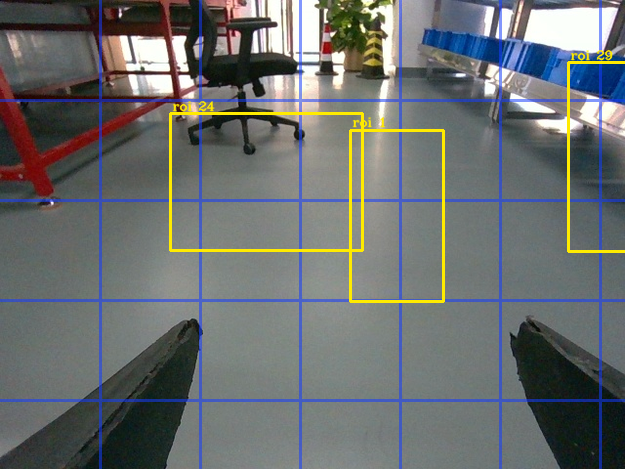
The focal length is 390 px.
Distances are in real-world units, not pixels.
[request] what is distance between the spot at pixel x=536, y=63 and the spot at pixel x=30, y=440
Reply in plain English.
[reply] The spot at pixel x=30, y=440 lies at a distance from the spot at pixel x=536, y=63 of about 246.3 cm.
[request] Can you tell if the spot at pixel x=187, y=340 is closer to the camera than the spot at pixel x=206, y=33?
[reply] Yes.
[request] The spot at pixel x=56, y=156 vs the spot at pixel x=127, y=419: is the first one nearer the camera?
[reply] No.
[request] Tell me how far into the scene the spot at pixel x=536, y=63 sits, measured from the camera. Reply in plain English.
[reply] The distance between the lens and the spot at pixel x=536, y=63 is 200.3 cm.
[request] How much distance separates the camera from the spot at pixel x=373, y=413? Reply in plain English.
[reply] In camera coordinates, the spot at pixel x=373, y=413 has a depth of 75.0 cm.
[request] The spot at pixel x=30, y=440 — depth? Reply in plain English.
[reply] The range from the camera to the spot at pixel x=30, y=440 is 6.5 cm.
